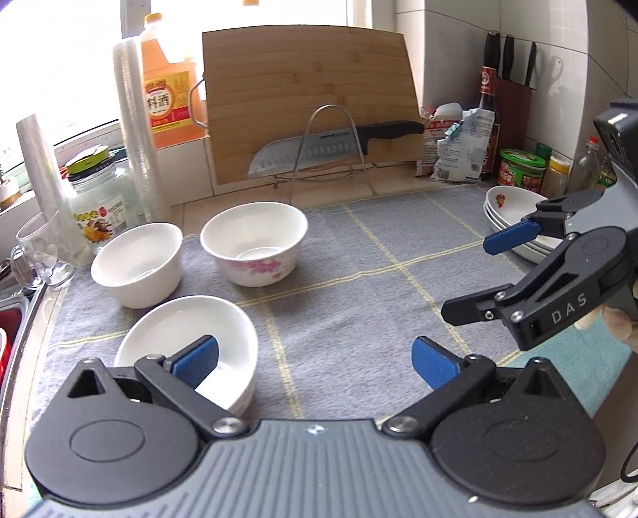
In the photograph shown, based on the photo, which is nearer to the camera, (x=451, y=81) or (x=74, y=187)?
(x=74, y=187)

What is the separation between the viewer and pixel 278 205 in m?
0.330

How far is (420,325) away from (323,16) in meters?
0.672

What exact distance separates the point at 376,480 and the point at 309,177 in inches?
20.61

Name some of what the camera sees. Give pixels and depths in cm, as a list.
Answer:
- knife block (514, 100): 44.6 cm
- plain bowl (138, 263): 30.7 cm
- orange bottle (168, 84): 35.5 cm
- floral bowl (255, 243): 34.2 cm
- bamboo cutting board (311, 104): 39.4 cm

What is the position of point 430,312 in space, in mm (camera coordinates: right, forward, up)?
(110, 267, -44)

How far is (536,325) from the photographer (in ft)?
0.352

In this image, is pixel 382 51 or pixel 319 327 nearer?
pixel 319 327

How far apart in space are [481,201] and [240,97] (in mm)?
425

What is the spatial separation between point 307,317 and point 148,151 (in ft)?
1.077

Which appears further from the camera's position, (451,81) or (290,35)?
(451,81)

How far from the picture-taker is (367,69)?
0.404 meters

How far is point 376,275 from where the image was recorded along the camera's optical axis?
0.312 meters

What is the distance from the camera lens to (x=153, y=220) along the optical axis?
41.1 cm

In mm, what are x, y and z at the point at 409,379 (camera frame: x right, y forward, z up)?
(73, 213, -89)

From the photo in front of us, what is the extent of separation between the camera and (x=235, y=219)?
0.329 m

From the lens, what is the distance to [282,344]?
245 millimetres

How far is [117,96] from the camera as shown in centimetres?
28.5
